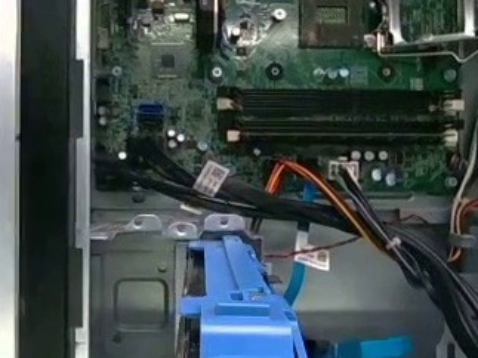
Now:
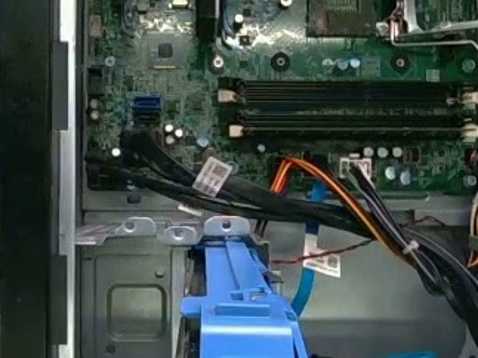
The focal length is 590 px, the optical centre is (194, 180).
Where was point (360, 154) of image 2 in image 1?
[348, 157]
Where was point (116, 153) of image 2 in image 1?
[122, 156]
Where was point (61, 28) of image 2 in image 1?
[77, 48]
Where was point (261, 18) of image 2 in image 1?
[257, 31]
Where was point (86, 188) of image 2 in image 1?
[94, 189]
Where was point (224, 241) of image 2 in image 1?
[221, 237]
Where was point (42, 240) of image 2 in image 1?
[61, 233]
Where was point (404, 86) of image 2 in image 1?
[390, 94]
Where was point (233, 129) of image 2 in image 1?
[230, 134]
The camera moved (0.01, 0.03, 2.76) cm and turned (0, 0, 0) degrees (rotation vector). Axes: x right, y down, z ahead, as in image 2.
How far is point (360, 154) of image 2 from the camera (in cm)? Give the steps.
Match in image 1: (348, 157)
Lens distortion: small
Without the rotation = (348, 157) rotated by (0, 0, 0) degrees = (348, 157)
Shift in x = 348 - 360 = -12 px
Pixels from centre = 348 - 194 = 154 px
Depth = (focal length * move right - pixels from centre * move ahead) / shift = (590 * 0.01 - 154 * 2.76) / (-12) = (5.9 - 425.04) / (-12) = -419.14 / (-12) = 34.9 cm
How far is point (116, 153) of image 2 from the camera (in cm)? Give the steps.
Match in image 1: (122, 156)
Lens distortion: small
Without the rotation = (122, 156) rotated by (0, 0, 0) degrees = (122, 156)
Shift in x = 122 - 116 = 6 px, too small to triangulate
Depth: about 34.7 cm
